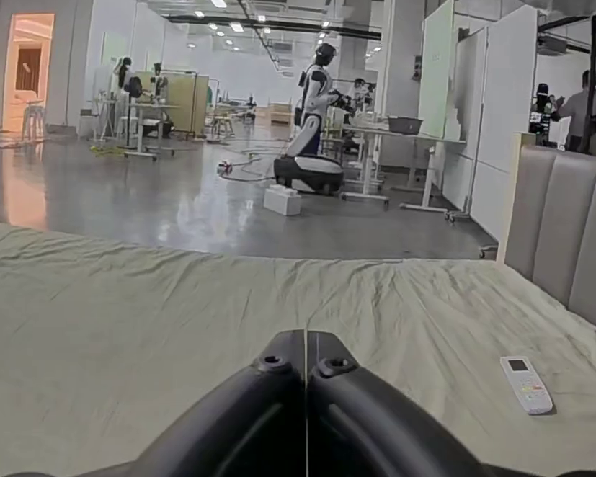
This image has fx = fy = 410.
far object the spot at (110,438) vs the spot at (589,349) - the spot at (589,349)
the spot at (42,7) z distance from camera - 5.6 metres
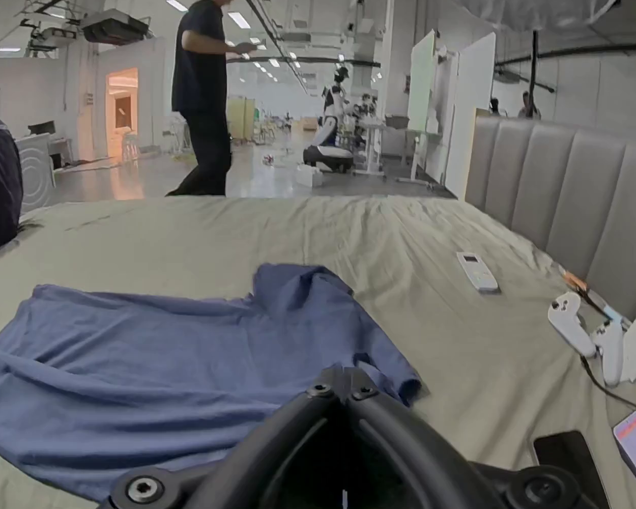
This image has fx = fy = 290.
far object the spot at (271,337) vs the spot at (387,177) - the spot at (387,177)
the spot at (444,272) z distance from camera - 0.5 metres
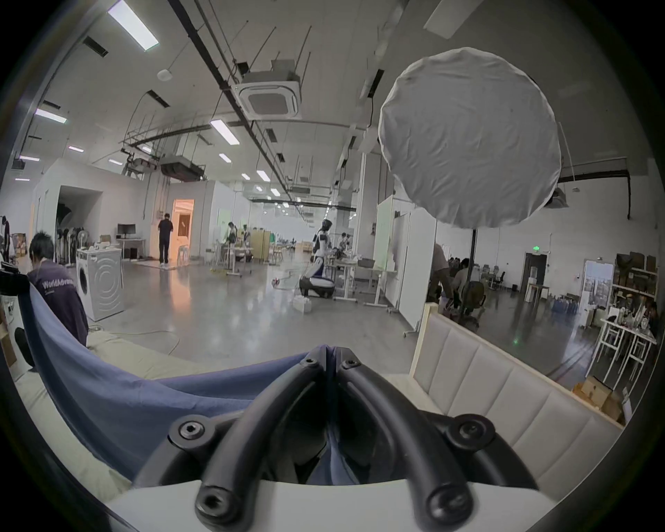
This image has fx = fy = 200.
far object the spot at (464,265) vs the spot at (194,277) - the spot at (194,277)
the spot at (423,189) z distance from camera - 0.8 metres
